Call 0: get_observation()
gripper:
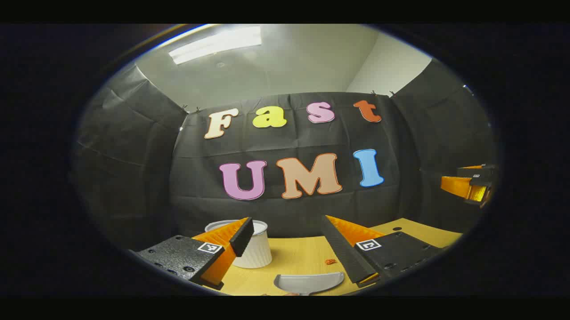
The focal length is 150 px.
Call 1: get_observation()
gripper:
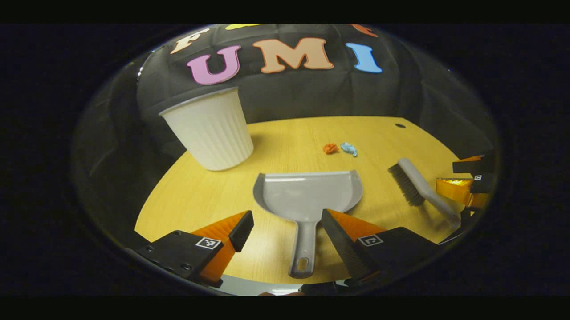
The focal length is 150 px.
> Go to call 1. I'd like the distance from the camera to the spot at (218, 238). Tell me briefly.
About 8.1 centimeters.
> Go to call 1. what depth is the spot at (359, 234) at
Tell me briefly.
Close to 8.0 centimeters.
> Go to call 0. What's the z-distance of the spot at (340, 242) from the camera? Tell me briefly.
About 8.7 centimeters.
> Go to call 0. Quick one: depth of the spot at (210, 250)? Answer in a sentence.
The camera is 5.8 centimeters from the spot at (210, 250).
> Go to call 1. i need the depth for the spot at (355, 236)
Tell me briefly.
Estimated at 8.0 centimeters.
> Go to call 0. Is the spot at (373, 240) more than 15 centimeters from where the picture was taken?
no
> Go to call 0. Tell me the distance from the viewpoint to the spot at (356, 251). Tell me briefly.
Roughly 6.0 centimeters from the viewpoint.
